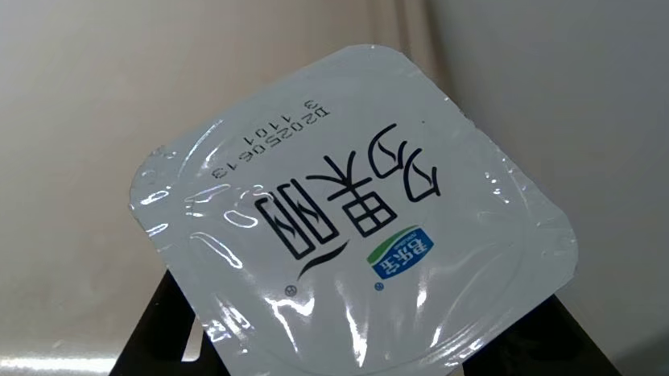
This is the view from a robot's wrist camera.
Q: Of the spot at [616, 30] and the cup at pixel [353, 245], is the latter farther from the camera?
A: no
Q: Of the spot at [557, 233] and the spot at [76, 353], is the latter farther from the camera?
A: yes
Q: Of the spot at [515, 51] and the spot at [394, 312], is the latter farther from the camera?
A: no
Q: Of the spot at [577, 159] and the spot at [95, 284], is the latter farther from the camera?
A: yes
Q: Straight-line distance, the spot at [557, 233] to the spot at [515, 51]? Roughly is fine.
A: 8 inches
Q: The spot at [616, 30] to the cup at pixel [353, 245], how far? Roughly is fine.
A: 7 inches
